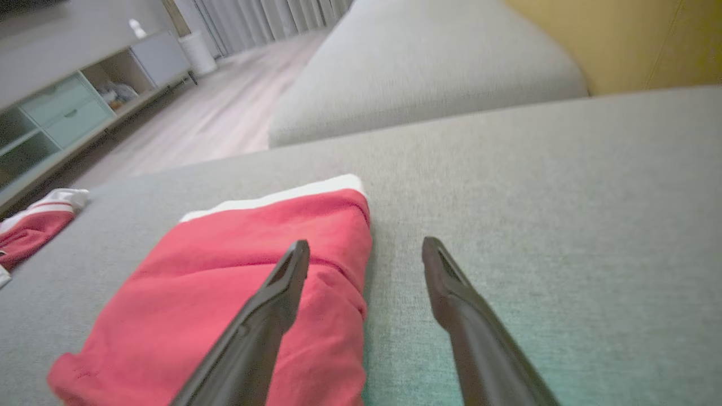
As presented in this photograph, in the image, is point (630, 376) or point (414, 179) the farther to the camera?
point (414, 179)

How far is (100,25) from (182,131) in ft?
4.69

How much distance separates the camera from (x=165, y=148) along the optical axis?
5.421 feet

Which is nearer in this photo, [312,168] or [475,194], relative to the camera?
[475,194]

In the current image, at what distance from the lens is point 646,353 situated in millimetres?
113

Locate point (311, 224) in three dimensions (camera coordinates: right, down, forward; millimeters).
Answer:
(-28, -1, 156)

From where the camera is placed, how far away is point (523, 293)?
14.3cm

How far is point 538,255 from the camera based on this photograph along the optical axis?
0.508 feet

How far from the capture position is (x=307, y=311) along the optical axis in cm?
11.5

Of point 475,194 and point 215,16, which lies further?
point 215,16

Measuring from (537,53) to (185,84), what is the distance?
11.366 ft

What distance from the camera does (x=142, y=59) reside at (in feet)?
6.94

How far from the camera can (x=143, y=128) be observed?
2.10m

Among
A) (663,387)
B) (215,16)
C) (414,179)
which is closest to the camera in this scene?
(663,387)

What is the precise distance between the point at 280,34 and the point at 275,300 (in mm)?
4020

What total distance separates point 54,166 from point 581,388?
2463 mm

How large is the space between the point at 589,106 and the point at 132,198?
1.762 feet

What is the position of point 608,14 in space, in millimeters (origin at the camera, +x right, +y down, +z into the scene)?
(352, -302, 372)

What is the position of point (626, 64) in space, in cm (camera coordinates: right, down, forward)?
(36.6, -22.3, 36.4)

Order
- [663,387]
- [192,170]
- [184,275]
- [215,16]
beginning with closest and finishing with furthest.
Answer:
[663,387], [184,275], [192,170], [215,16]

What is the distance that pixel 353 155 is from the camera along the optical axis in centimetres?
28.7

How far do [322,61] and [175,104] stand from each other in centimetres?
242.7

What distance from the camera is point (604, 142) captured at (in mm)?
211
